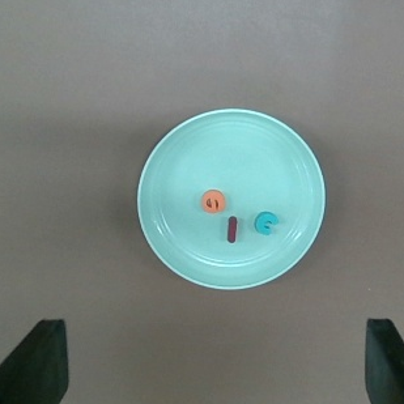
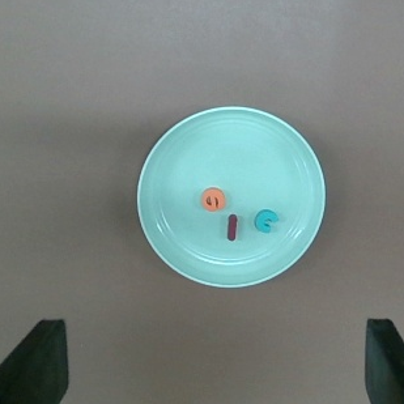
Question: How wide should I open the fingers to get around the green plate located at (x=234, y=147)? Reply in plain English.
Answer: About 19.8 cm, judging by the image.

